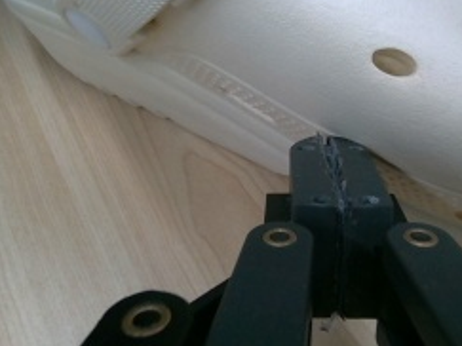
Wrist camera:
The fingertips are 3 centimetres off the table.
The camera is 14 centimetres above the table.
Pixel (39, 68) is 0 centimetres above the table.
